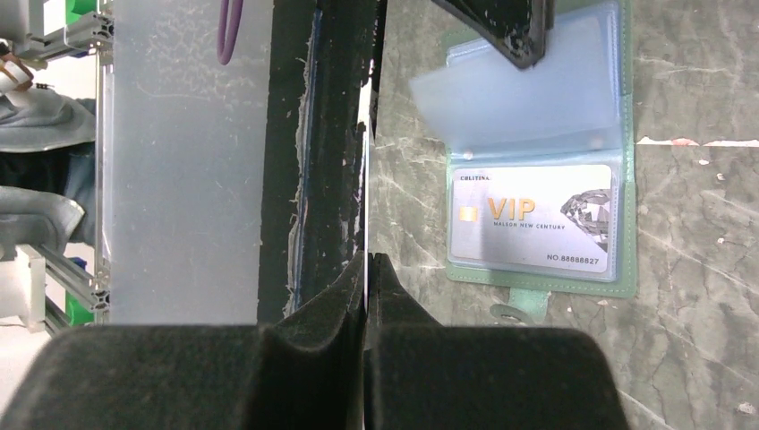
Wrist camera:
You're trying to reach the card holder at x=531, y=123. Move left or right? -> right
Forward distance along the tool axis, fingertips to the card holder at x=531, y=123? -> roughly 95 mm
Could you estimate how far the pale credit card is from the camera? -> roughly 215 mm
